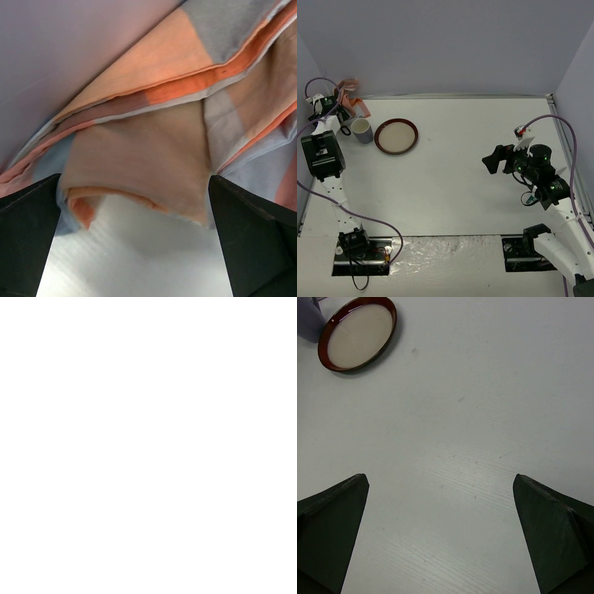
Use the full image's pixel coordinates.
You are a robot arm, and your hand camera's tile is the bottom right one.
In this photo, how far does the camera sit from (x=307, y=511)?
84 mm

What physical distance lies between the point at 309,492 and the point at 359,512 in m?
0.38

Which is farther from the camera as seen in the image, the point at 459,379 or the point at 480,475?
the point at 459,379

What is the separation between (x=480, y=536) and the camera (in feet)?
1.07

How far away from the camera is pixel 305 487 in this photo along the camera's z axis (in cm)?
45.0

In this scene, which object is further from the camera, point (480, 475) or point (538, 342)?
point (538, 342)

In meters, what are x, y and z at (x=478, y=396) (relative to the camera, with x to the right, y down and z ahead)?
(0.053, -0.078, 0.393)

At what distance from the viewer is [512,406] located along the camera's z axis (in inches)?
14.59

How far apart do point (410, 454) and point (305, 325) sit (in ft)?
1.31

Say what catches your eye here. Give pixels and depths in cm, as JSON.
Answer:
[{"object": "plate", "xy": [359, 333], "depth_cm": 53.6}]

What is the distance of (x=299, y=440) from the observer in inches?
19.50

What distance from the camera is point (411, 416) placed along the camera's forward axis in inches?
16.69

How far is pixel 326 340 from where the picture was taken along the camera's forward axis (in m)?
0.56

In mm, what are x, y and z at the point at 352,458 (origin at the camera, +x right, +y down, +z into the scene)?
(-169, 24, 437)

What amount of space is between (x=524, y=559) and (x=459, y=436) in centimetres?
19.1

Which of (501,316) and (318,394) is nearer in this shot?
(501,316)

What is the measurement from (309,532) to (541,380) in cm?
36.7

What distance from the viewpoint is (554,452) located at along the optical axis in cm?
33.1
